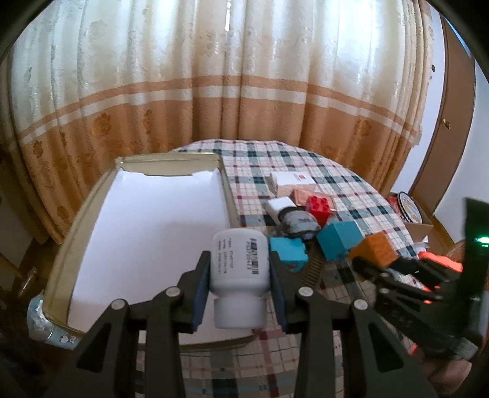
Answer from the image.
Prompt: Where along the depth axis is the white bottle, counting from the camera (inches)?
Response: 3.6 inches

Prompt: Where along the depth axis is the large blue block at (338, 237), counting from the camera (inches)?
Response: 7.5 inches

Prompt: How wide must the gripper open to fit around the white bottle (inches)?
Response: 1.2 inches

